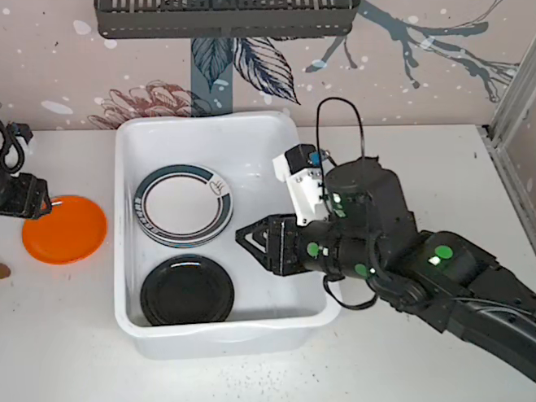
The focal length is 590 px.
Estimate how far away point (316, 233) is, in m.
0.651
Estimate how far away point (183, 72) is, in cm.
116.9
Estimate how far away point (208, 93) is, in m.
1.214
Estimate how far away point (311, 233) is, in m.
0.654
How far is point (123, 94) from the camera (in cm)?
121.9
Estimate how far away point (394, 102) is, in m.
1.232
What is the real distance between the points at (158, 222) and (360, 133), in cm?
57.1
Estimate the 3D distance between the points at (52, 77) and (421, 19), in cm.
70.8
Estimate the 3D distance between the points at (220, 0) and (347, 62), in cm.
28.5
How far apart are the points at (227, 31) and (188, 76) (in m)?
0.270
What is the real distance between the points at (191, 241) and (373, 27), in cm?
52.8
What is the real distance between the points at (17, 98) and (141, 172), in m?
0.321
